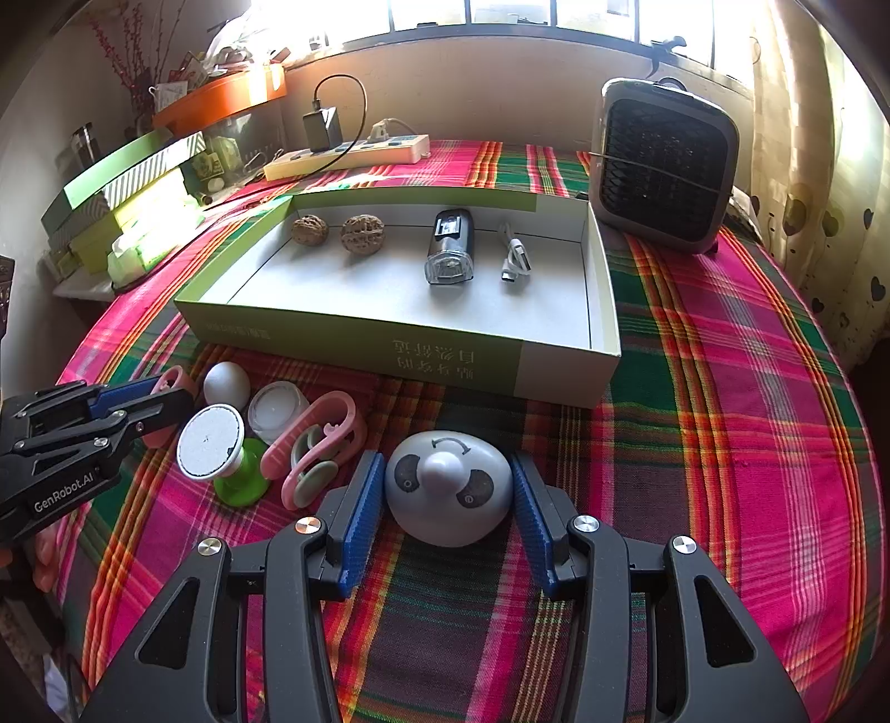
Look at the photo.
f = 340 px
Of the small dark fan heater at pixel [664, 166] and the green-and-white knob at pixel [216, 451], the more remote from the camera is the small dark fan heater.
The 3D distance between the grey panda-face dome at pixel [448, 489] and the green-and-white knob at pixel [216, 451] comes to 0.085 meters.
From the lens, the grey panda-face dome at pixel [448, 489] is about 0.102 meters away.
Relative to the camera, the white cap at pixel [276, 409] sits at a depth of 0.131 meters.
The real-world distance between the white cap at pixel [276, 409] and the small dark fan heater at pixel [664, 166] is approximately 0.286 meters.
